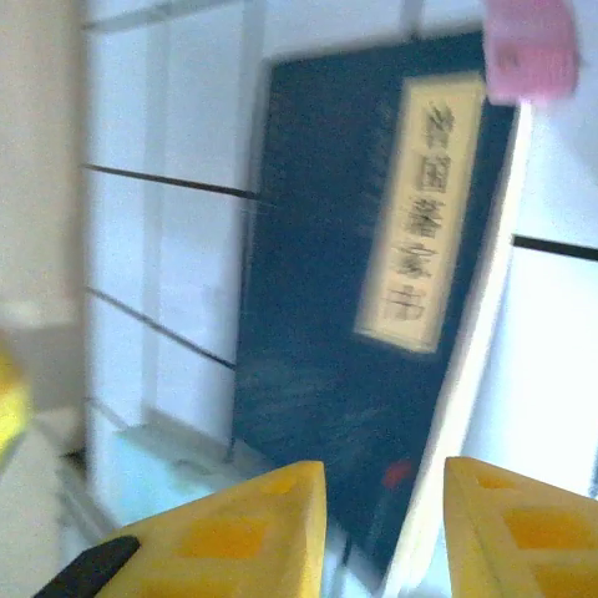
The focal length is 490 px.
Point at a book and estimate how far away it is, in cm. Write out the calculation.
Location: (348, 285)
Endpoints: (337, 520), (402, 41)
Size in the image = √((402 − 337)² + (520 − 41)²) = 483 px
Real size ≈ 20.4 cm
Distance = focal length × real size / size in the image = 490 × 20.4 / 483 = 20.7 cm
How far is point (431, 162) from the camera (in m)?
0.182
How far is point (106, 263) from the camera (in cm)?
38.9
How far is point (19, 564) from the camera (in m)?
0.511
